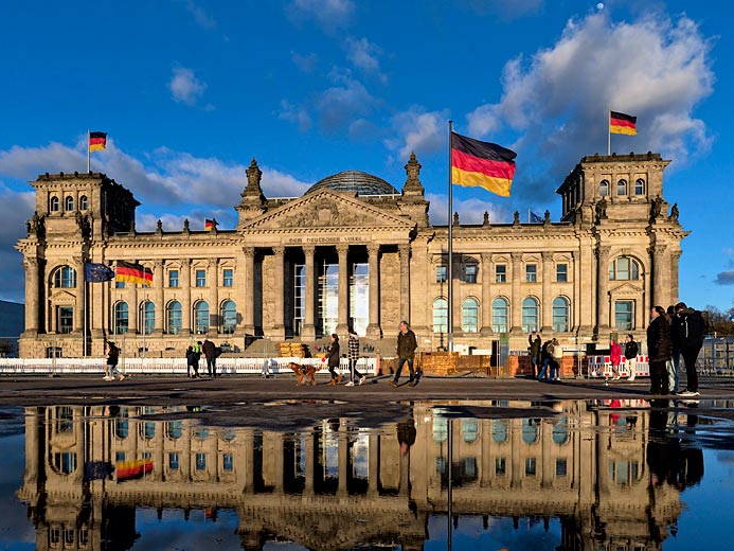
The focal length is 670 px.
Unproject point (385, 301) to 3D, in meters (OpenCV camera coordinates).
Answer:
(1.83, 2.65, 68.42)

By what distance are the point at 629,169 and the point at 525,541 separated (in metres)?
67.0

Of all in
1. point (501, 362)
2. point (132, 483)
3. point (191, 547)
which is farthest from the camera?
point (501, 362)

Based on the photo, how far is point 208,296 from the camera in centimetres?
7039

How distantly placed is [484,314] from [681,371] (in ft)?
78.3

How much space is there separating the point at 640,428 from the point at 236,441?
20.6ft

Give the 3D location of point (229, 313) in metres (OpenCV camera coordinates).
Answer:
(-14.57, 3.98, 70.49)

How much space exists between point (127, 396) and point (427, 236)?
50991 mm

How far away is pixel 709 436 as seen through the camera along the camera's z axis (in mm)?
9922

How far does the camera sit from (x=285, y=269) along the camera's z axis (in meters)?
68.5

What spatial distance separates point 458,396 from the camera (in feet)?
58.4

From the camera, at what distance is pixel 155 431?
10.3 metres

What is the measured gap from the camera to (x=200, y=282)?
71.2m

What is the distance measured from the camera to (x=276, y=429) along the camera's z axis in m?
10.5

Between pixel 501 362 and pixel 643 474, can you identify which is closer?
pixel 643 474

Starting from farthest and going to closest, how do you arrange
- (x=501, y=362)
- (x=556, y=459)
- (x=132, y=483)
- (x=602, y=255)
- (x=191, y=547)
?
(x=602, y=255), (x=501, y=362), (x=556, y=459), (x=132, y=483), (x=191, y=547)

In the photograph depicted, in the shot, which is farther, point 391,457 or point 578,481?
point 391,457

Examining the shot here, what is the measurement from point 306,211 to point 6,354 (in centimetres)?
2913

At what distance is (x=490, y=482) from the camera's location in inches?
259

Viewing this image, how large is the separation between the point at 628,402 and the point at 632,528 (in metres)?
12.0

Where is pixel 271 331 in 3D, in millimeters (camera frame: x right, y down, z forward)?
(-9323, 5436, 65215)

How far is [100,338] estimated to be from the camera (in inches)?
2753
